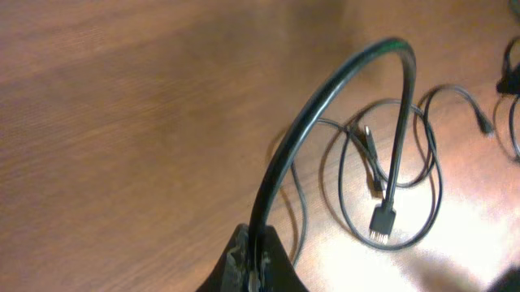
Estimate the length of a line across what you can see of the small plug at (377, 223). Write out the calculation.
Physical span ≈ 3.4 cm
Edge pixels: (370, 221), (391, 227)
Span in the image = √((391 - 370)² + (227 - 221)²) = 22 px
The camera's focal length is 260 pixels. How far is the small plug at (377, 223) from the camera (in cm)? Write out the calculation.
Depth = focal length × physical span / span in the image = 260 × 3.4 / 22 = 40.2 cm
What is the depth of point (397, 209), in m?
0.407
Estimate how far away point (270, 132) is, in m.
0.360
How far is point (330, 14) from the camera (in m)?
0.412
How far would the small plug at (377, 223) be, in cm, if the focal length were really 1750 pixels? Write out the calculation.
Depth = focal length × physical span / span in the image = 1750 × 3.4 / 22 = 270.5 cm
